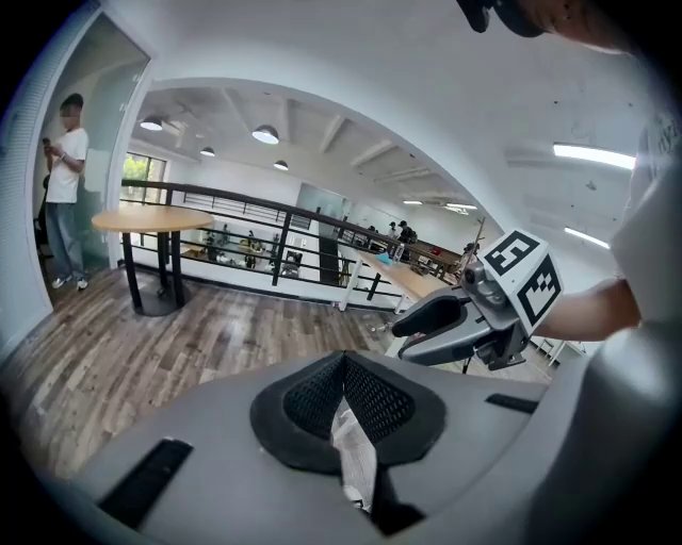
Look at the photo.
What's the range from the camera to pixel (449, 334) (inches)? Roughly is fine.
Around 5 inches
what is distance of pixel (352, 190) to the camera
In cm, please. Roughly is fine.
Around 660 centimeters
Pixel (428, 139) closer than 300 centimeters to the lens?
Yes
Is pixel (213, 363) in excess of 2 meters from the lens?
No
